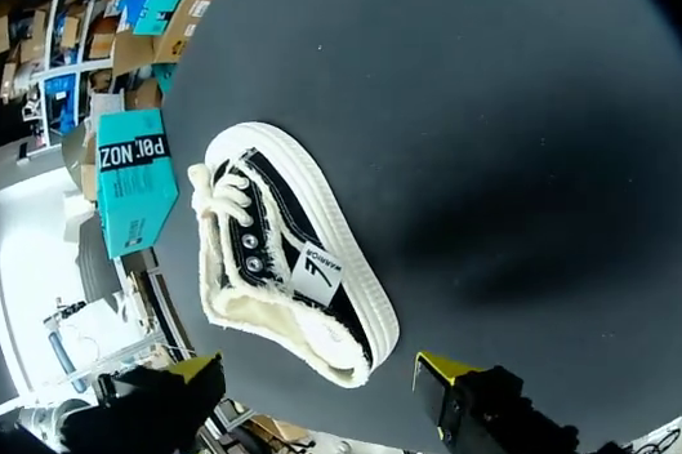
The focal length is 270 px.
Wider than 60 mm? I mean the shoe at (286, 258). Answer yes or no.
Yes
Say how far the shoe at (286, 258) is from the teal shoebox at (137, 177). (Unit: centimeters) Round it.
Close to 39 cm.
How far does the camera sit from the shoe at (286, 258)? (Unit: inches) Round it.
7 in or so.
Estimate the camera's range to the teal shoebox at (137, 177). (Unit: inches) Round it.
About 16 in from the camera.
